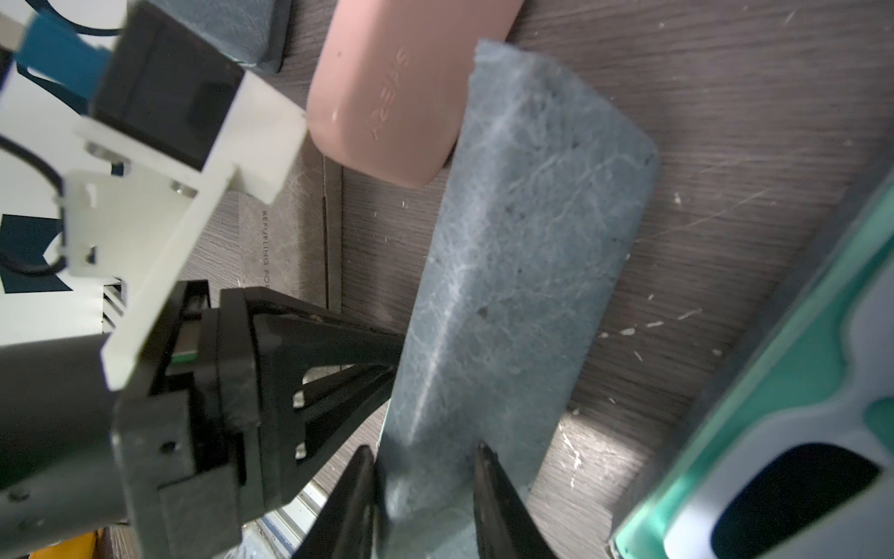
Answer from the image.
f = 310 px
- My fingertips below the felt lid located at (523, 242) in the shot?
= yes
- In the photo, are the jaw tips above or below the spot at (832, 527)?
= above
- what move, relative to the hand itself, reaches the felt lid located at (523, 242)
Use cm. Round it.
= right 2; up 6; forward 1
